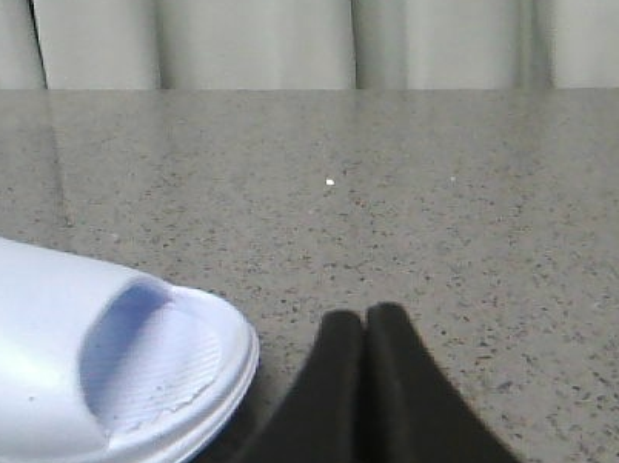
Query: What is the Euclidean distance from the gripper fingertips to the slipper near (43, 379), in centimetres? No need to be exact. Reply in plain English.
Result: 14cm.
